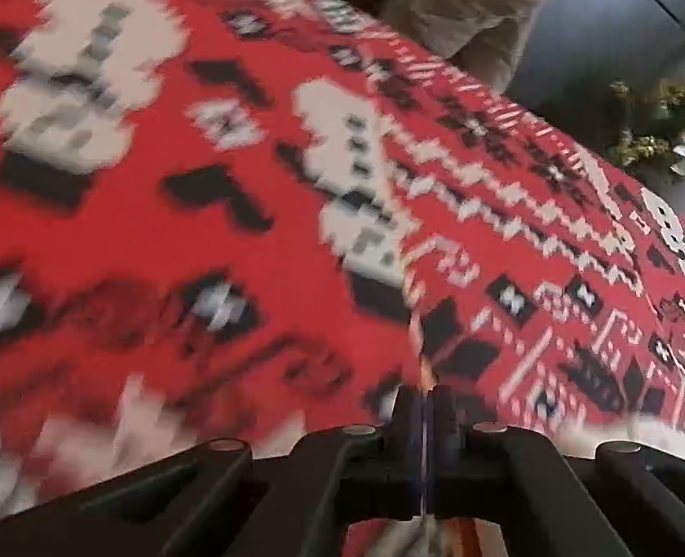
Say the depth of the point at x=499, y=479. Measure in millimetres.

Somewhere near 93 millimeters.

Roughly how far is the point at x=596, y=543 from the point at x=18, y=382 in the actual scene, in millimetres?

They're about 131 millimeters apart.

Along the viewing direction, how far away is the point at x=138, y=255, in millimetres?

Somewhere near 178 millimeters.

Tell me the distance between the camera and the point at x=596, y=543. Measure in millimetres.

I'd say 64 millimeters.

